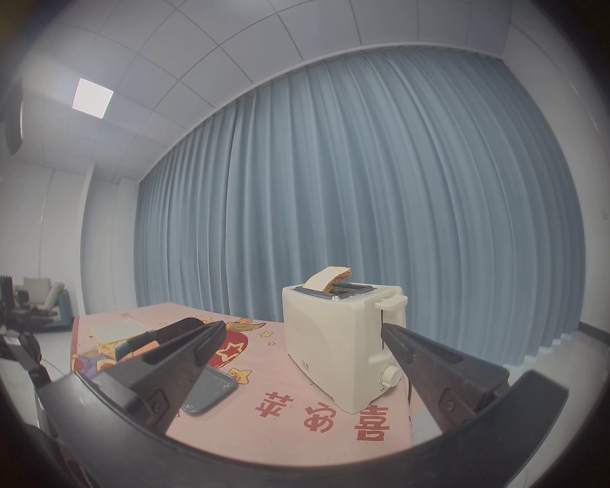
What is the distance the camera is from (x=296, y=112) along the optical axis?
3.754 feet

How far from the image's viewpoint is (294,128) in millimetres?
1134

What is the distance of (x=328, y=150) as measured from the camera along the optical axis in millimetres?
1033

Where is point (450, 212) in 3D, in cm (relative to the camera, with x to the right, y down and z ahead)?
(79.9, -17.5, 71.6)

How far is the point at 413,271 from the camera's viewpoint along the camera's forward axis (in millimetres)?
792

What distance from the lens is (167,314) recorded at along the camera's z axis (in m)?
0.57

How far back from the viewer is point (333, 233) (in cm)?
96.7

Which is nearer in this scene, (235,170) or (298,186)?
(298,186)

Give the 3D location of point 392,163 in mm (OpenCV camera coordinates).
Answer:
(524, -483, 855)

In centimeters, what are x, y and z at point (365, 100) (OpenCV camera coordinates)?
(43.4, -103.3, 90.8)

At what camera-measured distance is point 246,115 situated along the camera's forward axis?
53.98 inches

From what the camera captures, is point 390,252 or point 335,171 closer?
point 390,252

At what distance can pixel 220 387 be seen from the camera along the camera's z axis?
0.646 ft

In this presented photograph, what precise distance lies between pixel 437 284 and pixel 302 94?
175.1cm

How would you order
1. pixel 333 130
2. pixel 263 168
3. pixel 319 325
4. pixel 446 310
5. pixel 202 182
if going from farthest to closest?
pixel 202 182 > pixel 263 168 > pixel 333 130 > pixel 446 310 > pixel 319 325

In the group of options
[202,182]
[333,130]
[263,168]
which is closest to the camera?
[333,130]

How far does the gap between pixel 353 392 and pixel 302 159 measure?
1220 mm

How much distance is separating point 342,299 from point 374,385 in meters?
0.13

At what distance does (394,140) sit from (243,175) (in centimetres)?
118.3

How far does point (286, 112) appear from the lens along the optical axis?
1173mm

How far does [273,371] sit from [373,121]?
1.33 m

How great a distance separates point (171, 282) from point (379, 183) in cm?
235.5

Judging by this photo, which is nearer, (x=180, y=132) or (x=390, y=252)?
(x=390, y=252)
